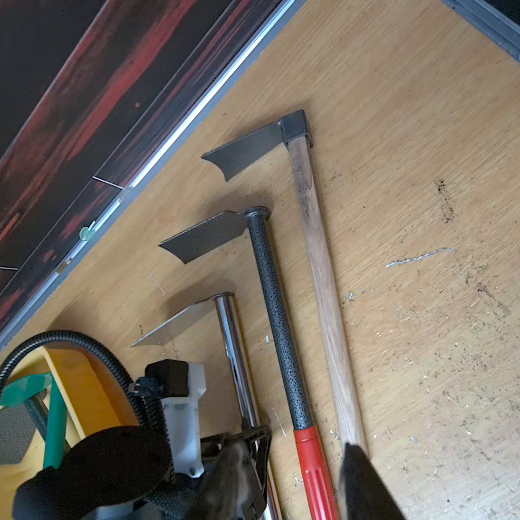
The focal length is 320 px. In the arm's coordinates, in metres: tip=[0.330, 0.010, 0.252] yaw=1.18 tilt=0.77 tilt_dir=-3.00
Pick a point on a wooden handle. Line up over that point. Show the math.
Wooden handle: pixel (312, 226)
Going straight down, the gripper lands at: (396, 383)
Gap right in the picture ~ -0.073 m
Gap up in the picture ~ 0.152 m
Picture right, in the arm's axes = (cos(yaw), sin(yaw)) = (cos(1.18), sin(1.18)) = (0.381, 0.925)
Picture up, in the arm's axes = (-sin(yaw), cos(yaw)) = (-0.925, 0.381)
Move = gap right * picture right + gap up * picture up = -0.073 * (0.381, 0.925) + 0.152 * (-0.925, 0.381) = (-0.168, -0.010) m
New position = tip + move = (0.330, 0.010) + (-0.168, -0.010) = (0.162, 0.000) m
Length of the move = sqrt((-0.168)**2 + (-0.010)**2) = 0.168 m
Lined up before the move (within 0.02 m)? 0.168 >= 0.02, so no
